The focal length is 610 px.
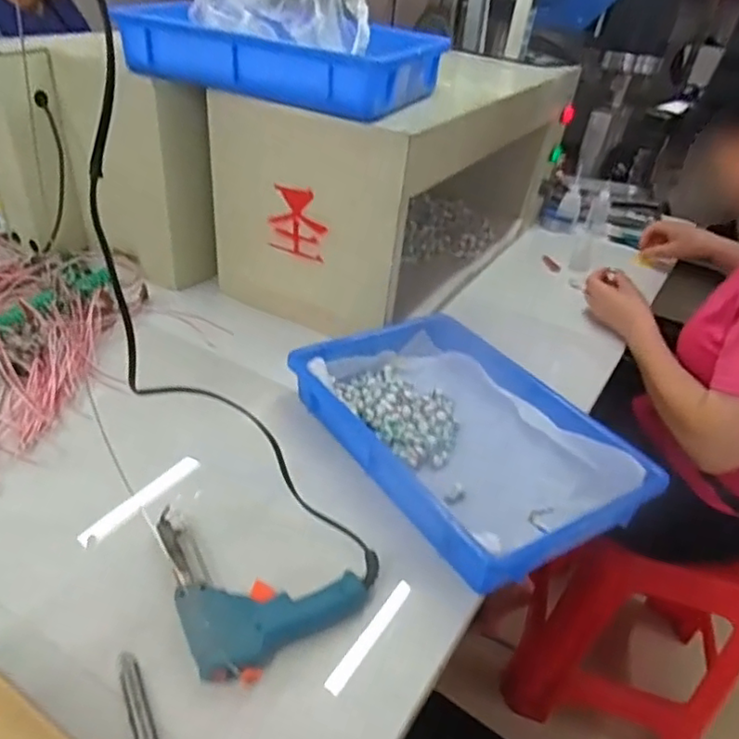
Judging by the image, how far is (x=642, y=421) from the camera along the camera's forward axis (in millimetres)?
996

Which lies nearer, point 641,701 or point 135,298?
point 135,298

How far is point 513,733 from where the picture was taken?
1.175 meters

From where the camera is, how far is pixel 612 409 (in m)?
1.053

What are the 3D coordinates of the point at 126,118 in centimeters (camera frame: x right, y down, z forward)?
(-36.6, -36.9, 96.6)

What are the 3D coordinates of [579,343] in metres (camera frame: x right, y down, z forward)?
(0.371, -0.039, 1.110)

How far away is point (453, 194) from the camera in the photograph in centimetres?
127.5

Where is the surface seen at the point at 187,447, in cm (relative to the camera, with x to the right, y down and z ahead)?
(-22.9, 10.0, 75.3)

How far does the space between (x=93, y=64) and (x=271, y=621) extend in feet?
2.827

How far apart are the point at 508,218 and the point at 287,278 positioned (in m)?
0.519

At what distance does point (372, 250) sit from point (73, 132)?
46.7 cm

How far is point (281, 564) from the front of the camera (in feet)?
1.731

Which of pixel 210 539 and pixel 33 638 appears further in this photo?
pixel 210 539

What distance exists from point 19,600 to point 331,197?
0.646 m

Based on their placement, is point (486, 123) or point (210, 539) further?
point (486, 123)

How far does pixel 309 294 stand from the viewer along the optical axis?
3.132 feet

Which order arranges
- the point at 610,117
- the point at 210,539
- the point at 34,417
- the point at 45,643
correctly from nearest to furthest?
the point at 45,643 → the point at 210,539 → the point at 34,417 → the point at 610,117

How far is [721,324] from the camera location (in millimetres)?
793

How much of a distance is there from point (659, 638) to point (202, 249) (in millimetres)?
1213

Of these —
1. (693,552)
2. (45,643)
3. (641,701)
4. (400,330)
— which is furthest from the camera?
(641,701)

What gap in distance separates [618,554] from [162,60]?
98.4 centimetres

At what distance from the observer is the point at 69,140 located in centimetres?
93.1

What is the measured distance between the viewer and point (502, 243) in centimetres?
116.7
